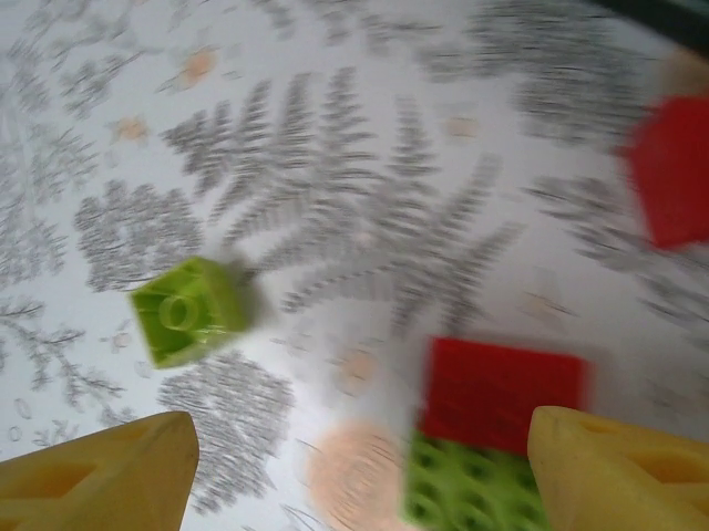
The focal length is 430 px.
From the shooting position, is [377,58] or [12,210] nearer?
[377,58]

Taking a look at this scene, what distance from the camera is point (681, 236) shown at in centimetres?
12.8

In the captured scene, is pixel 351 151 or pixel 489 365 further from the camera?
pixel 351 151

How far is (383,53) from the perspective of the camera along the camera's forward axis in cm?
18.1

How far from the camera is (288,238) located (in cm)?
17.7

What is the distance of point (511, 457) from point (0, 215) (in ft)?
0.83

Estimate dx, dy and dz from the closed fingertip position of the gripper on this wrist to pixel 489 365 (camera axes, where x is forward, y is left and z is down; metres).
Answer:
(0.043, -0.040, -0.004)

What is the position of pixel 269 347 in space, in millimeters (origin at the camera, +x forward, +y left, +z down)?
(172, 35, 33)

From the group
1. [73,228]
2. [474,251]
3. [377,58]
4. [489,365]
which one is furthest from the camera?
[73,228]

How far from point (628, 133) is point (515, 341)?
8.6 centimetres

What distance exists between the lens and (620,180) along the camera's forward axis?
15.3 cm

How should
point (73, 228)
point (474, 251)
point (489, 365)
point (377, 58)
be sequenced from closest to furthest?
1. point (489, 365)
2. point (474, 251)
3. point (377, 58)
4. point (73, 228)

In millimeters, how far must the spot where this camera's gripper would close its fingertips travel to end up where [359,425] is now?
71

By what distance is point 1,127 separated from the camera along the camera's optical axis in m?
0.22

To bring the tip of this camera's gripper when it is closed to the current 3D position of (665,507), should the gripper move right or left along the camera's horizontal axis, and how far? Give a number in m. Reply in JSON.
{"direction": "right", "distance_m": 0.039}

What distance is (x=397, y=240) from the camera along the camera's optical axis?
0.550ft

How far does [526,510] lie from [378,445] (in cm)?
5.2

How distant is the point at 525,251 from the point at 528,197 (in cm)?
2.0

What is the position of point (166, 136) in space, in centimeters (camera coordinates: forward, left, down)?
(19.8, 8.8, -5.9)

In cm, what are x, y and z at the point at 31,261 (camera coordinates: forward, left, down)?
(20.4, 15.5, -0.2)

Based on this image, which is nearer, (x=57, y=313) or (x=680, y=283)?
(x=680, y=283)

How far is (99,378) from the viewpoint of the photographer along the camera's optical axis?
0.19 metres

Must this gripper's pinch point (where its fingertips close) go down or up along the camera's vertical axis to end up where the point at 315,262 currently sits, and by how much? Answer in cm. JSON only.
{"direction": "up", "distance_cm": 3.7}

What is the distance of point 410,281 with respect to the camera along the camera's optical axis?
0.539ft

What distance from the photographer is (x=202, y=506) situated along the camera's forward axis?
16.8 cm

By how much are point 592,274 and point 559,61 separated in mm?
83

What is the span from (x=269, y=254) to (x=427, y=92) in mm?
92
